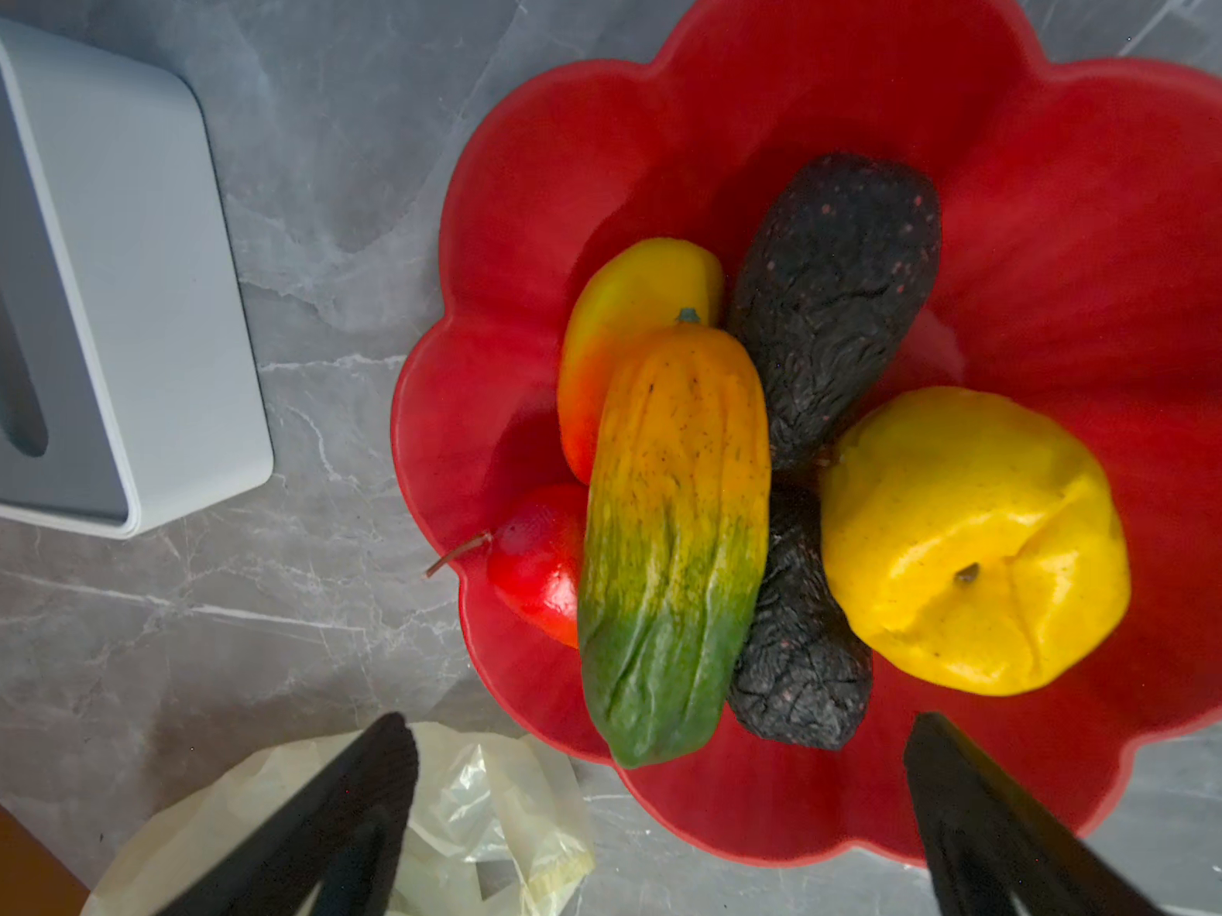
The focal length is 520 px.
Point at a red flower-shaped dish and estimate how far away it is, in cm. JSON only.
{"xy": [1148, 195], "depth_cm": 11.9}
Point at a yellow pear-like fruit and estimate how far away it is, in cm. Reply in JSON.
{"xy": [973, 540], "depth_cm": 12.0}
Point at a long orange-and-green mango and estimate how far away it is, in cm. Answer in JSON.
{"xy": [675, 547], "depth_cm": 12.3}
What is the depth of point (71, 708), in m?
0.397
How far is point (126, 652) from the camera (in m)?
0.355
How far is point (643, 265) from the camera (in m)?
0.155
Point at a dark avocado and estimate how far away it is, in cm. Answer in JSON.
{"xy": [834, 300], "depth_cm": 12.7}
